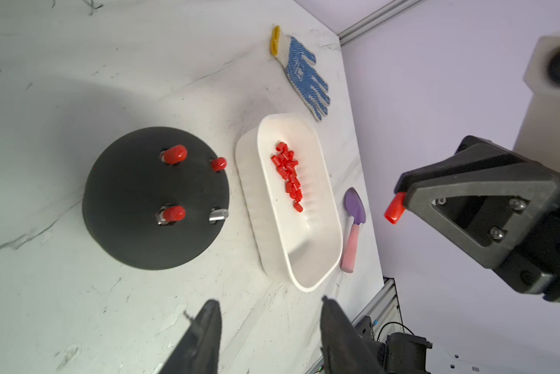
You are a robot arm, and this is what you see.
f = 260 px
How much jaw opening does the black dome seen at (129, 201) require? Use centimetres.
Around 10.8 cm across.

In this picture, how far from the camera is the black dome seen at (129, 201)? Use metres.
That's 0.179 m.

